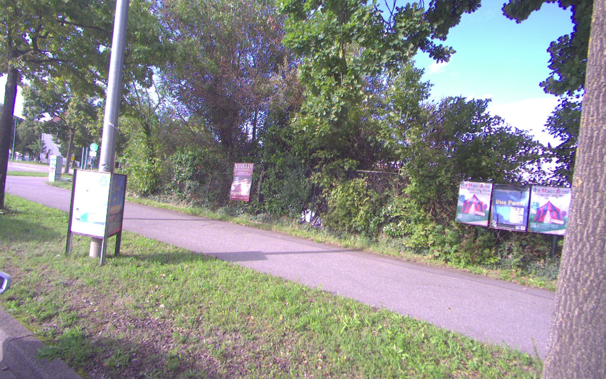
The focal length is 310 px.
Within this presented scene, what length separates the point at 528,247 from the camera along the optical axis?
6009 mm

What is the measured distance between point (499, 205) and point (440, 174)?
4.16 ft

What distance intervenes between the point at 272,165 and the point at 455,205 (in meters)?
5.36

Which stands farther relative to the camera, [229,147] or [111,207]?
[229,147]

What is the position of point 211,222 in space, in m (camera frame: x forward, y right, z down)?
(9.23, -2.75, 0.69)

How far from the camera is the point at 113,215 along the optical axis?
14.6 ft

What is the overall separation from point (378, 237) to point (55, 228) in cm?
696

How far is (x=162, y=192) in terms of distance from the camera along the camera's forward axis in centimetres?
1230

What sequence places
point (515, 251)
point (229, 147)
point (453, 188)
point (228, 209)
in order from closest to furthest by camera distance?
point (515, 251)
point (453, 188)
point (228, 209)
point (229, 147)

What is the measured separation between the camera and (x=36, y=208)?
26.5 feet

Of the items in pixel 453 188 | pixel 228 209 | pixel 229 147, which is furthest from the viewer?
pixel 229 147

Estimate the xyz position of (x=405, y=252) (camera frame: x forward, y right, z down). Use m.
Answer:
(7.10, 2.31, 1.19)

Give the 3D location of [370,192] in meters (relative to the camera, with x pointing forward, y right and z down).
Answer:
(8.89, 1.87, -0.16)

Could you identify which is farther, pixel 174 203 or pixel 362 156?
pixel 174 203

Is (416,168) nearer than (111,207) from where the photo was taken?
No

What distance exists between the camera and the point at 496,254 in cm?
636

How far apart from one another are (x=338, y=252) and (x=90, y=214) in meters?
4.55

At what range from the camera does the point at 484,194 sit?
645 cm

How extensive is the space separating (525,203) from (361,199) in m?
3.38

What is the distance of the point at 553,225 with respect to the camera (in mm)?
5870

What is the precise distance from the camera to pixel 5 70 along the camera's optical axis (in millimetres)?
7908

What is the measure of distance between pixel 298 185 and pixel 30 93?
2869cm

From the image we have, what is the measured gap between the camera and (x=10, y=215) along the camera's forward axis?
6945 mm
